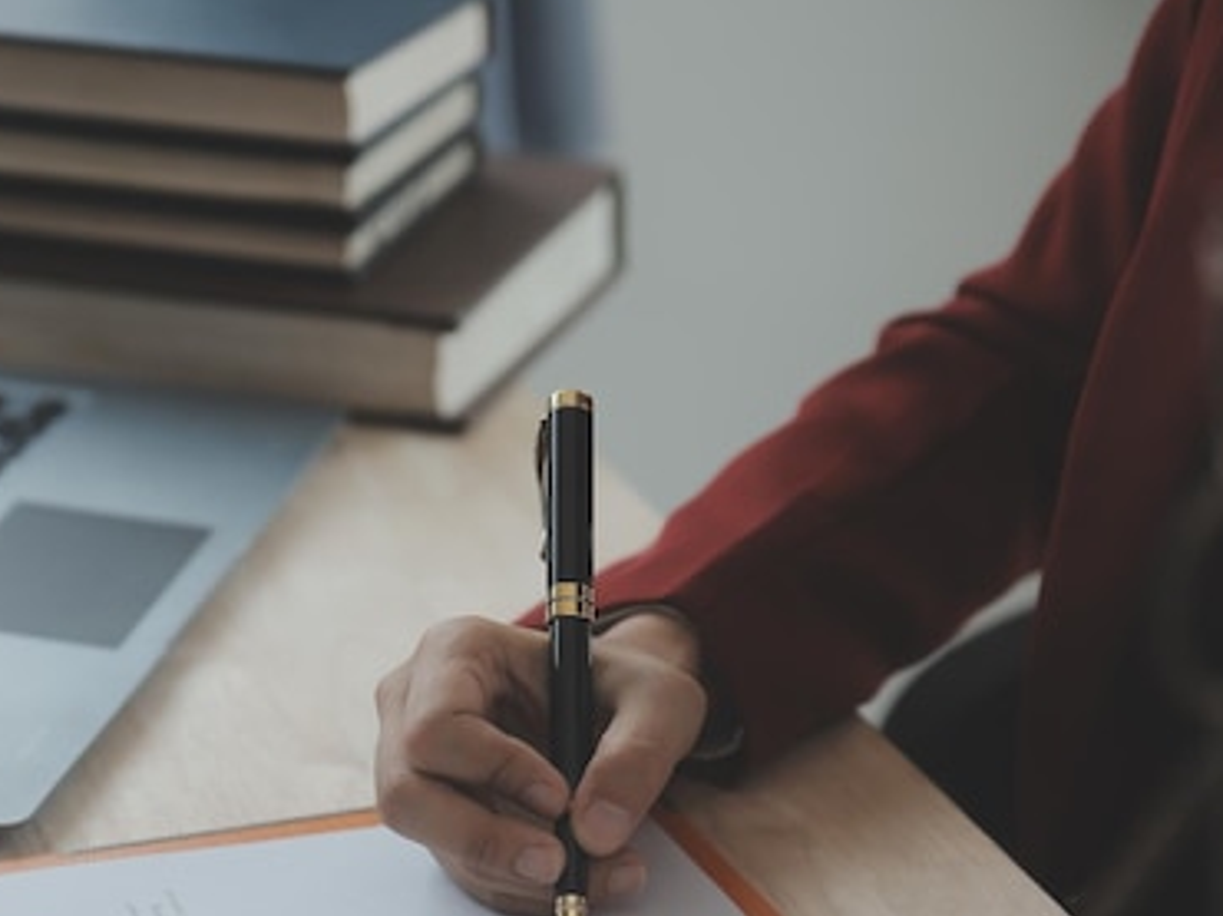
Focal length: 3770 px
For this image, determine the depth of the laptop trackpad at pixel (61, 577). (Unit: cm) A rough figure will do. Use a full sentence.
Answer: The distance between the lens and the laptop trackpad at pixel (61, 577) is 105 centimetres.
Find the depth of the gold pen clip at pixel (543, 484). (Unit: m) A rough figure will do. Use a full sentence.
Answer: Seen from the camera, the gold pen clip at pixel (543, 484) lies at a depth of 0.97 metres.
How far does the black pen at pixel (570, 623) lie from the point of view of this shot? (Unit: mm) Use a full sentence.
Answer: From where the picture was taken, the black pen at pixel (570, 623) is about 944 millimetres away.
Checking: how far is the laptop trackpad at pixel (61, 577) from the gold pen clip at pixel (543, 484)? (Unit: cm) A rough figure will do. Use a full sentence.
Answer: Taking depth into account, the laptop trackpad at pixel (61, 577) and the gold pen clip at pixel (543, 484) are 15 centimetres apart.
